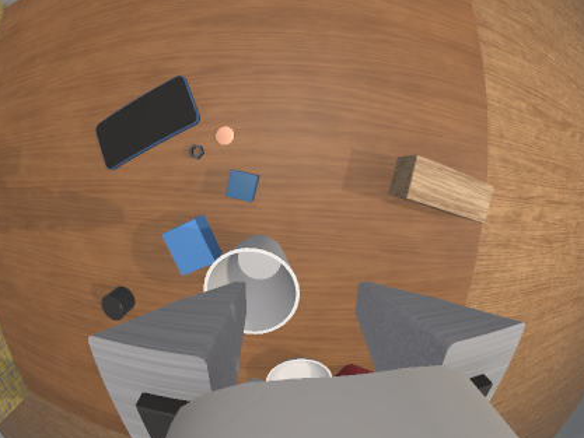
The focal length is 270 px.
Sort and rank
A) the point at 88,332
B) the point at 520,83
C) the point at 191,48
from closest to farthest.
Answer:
1. the point at 191,48
2. the point at 88,332
3. the point at 520,83

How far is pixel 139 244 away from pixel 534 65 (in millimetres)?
1847

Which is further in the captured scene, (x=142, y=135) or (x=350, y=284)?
(x=350, y=284)

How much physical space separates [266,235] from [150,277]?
0.168 meters

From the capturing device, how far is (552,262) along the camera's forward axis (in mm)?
1065

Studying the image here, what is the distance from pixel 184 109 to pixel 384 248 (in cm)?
29.4

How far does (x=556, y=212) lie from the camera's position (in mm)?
1012

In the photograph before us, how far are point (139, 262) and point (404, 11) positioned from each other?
0.496 m

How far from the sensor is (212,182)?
30.0cm

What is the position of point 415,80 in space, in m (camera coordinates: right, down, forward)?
(0.159, -0.176, 0.288)

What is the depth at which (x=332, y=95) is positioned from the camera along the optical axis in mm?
289

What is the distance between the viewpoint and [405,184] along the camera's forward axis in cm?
26.9

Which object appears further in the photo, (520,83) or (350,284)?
(520,83)

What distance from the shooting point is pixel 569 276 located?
1.100 meters

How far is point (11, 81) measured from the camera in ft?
0.816

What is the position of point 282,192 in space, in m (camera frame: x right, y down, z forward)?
(-0.011, -0.030, 0.306)

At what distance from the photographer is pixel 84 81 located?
26.7 cm

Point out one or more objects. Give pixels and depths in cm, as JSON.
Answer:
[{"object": "cylinder", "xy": [118, 302], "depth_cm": 28.5}, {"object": "coin", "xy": [224, 136], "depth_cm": 29.0}, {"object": "nut", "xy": [200, 151], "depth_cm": 28.5}, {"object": "block", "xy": [192, 245], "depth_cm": 27.5}, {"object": "phone", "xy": [147, 122], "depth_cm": 27.6}, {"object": "cup", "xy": [261, 281], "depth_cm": 31.2}]
